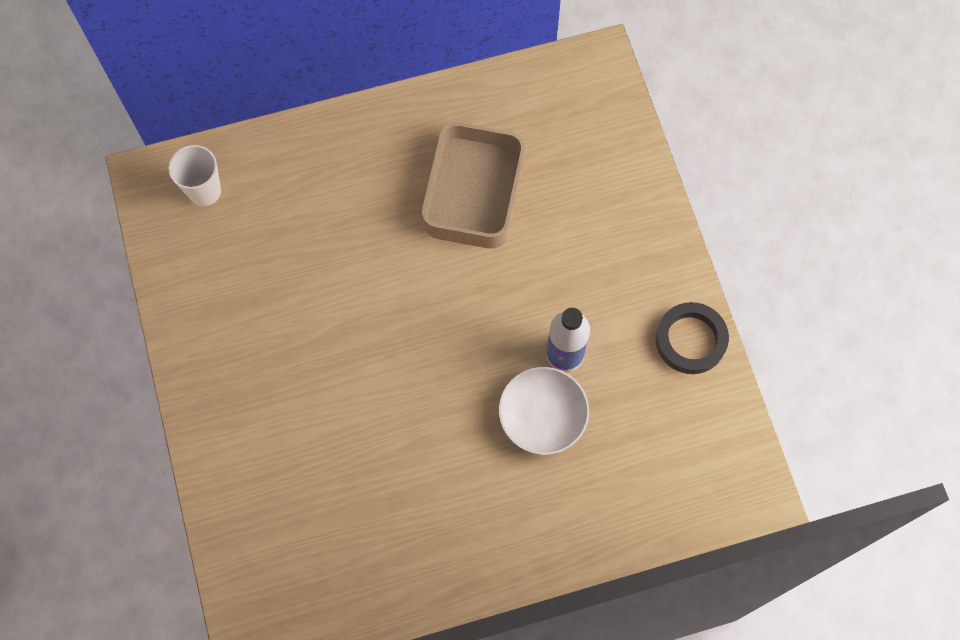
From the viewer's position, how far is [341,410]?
6.475 feet

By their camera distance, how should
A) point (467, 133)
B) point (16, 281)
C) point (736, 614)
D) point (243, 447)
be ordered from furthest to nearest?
point (16, 281) > point (736, 614) > point (467, 133) > point (243, 447)

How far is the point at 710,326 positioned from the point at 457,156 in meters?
0.494

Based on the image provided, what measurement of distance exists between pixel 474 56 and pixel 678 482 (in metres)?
1.216

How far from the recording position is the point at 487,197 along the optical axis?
2.086 meters

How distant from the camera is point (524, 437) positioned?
76.76 inches

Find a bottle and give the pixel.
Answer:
[567, 340]

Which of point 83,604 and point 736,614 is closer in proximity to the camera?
point 736,614

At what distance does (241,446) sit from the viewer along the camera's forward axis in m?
1.956

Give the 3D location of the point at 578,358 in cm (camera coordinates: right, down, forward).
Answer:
(14.8, 5.8, 193.9)

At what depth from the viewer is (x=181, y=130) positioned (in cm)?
272.5

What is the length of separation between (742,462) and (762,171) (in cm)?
118.2

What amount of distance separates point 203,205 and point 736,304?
1.283 metres

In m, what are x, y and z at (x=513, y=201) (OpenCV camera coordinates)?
(0.053, -0.187, 2.035)

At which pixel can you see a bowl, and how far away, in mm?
[544,410], 1968 mm

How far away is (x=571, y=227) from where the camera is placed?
207.1 centimetres

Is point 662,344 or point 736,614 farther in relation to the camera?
point 736,614

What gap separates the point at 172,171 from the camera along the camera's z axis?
201.3 centimetres

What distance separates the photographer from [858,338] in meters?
2.826
